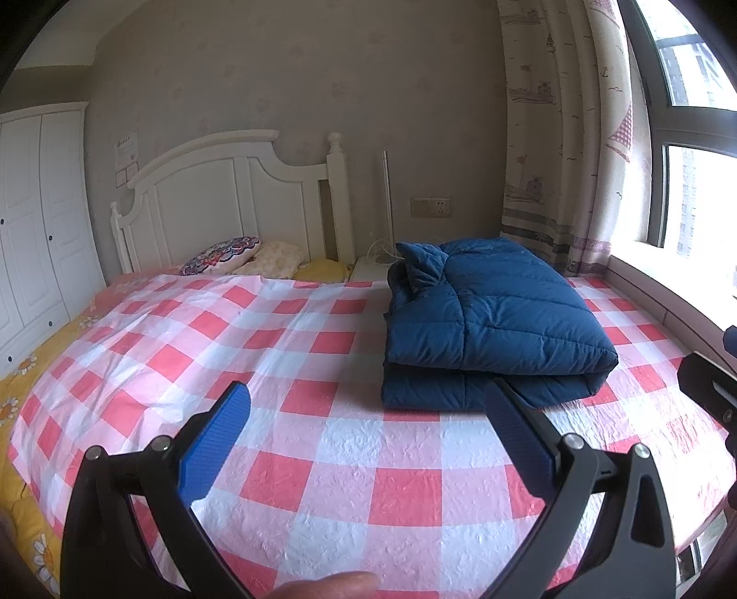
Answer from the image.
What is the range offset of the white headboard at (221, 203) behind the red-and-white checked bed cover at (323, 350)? 777 mm
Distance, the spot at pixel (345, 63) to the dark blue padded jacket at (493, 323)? 1253 mm
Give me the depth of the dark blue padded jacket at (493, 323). 236 mm
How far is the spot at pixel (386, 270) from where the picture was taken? 1081 mm
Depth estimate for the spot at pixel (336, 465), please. 221 mm
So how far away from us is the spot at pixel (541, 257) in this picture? 842 mm
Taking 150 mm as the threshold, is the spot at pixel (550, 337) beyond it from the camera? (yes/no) yes
